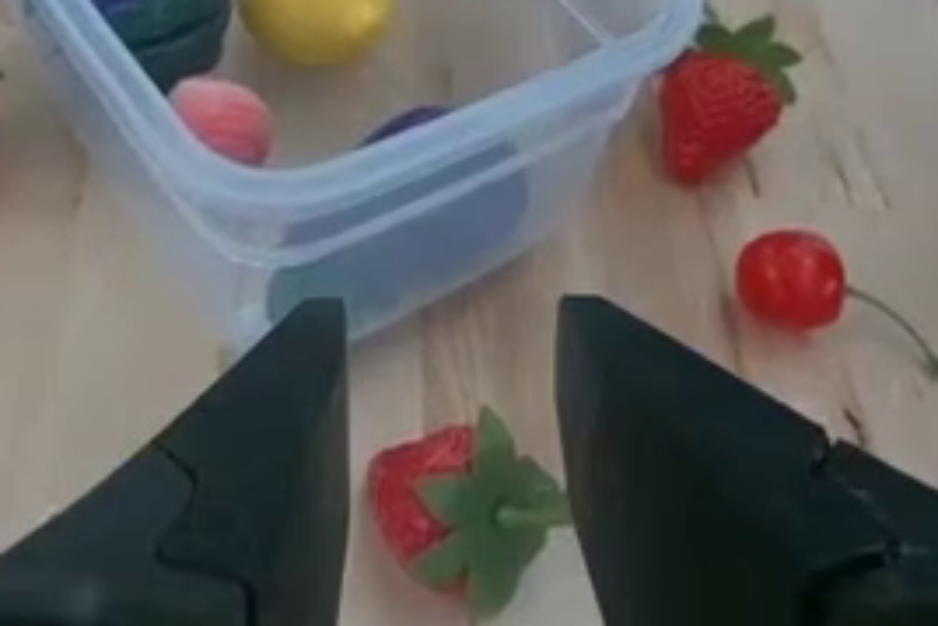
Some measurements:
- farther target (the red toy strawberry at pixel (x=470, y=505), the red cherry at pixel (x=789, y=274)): The red cherry.
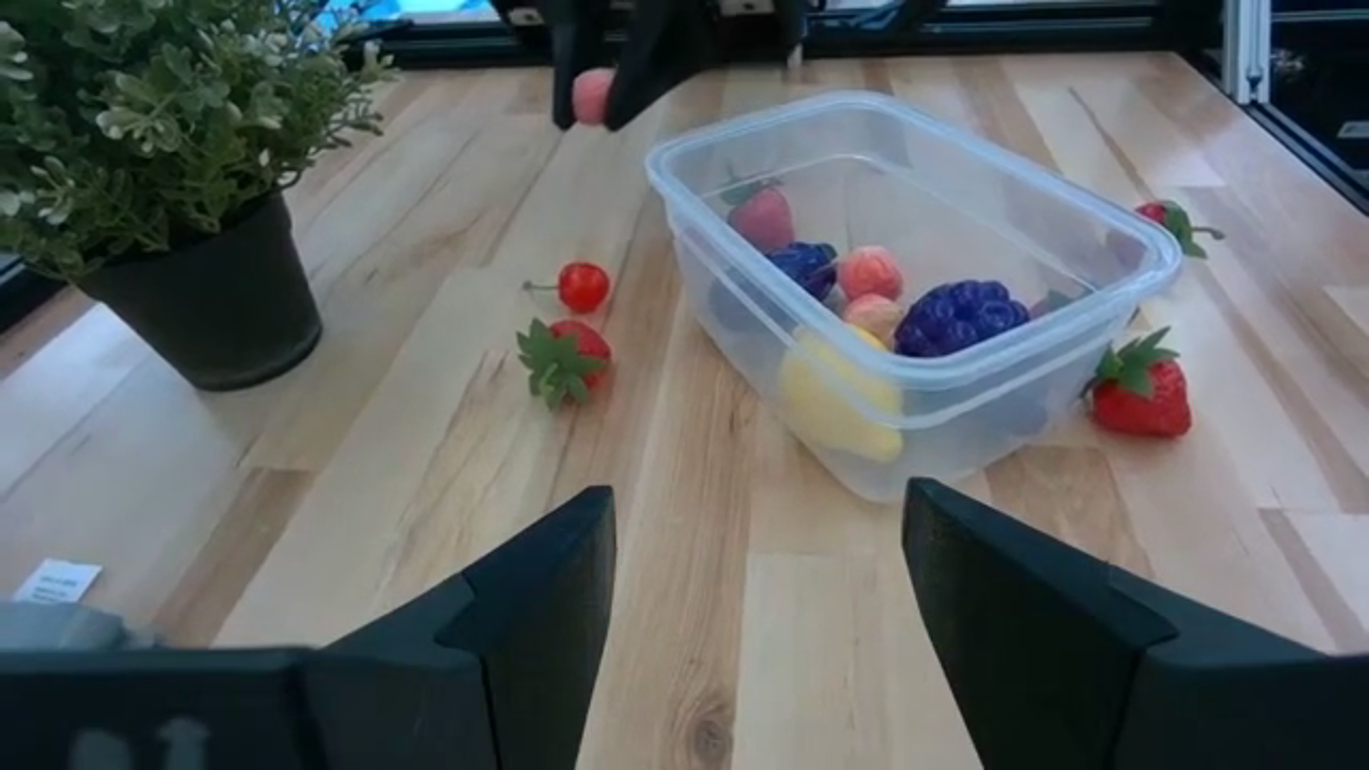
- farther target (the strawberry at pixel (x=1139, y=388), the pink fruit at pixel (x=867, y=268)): The pink fruit.
